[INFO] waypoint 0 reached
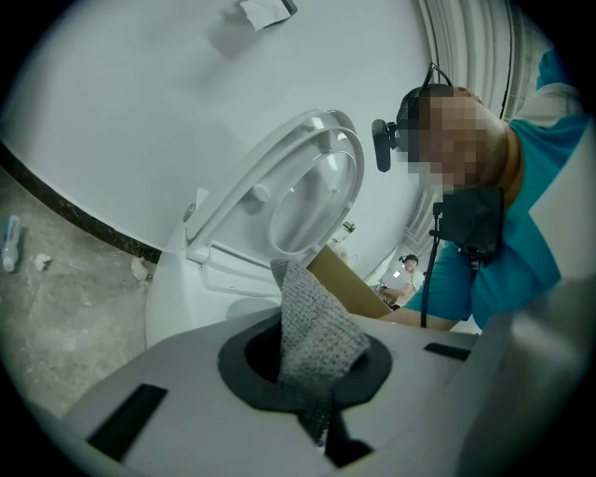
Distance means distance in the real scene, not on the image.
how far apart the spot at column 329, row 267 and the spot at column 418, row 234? Approx. 3.53 m
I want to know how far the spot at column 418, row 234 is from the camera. Approx. 2.71 m
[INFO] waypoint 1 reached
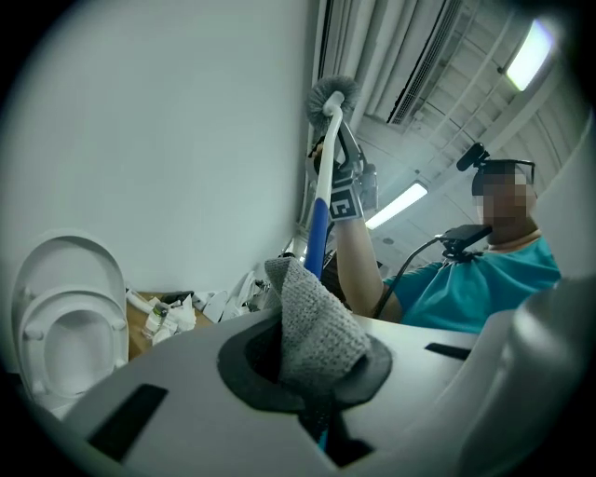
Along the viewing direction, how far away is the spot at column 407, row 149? Approx. 1.14 m
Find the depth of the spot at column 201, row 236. Approx. 0.85 m
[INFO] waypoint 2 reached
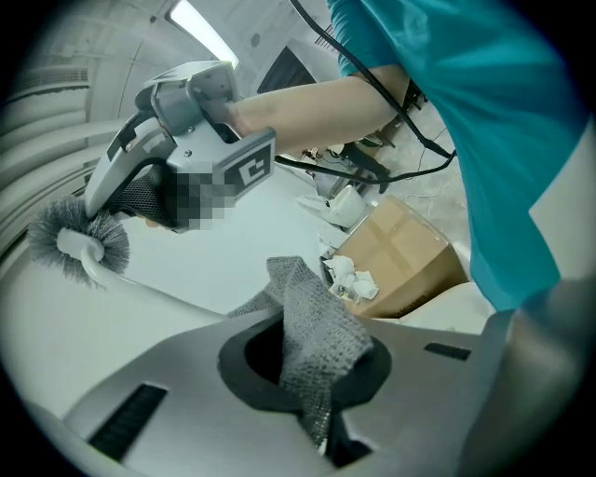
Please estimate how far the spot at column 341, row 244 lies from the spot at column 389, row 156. Approx. 2.05 m
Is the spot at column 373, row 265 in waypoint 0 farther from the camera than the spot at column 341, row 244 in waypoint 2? Yes
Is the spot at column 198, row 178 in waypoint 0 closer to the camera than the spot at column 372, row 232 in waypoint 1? Yes
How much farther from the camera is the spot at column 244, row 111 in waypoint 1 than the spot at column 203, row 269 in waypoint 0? 0.38 m
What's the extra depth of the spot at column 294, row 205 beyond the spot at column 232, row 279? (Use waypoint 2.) Approx. 1.28 m
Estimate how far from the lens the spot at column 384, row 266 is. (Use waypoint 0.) Approx. 3.90 m
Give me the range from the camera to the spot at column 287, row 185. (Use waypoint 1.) Approx. 1.85 m
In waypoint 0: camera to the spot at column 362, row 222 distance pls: Approx. 1.34 m
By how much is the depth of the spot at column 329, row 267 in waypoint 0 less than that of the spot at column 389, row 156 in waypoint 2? 1.43 m
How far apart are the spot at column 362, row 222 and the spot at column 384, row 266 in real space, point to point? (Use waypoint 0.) Approx. 3.44 m
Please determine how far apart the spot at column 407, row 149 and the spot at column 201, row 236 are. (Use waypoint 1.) Approx. 2.11 m
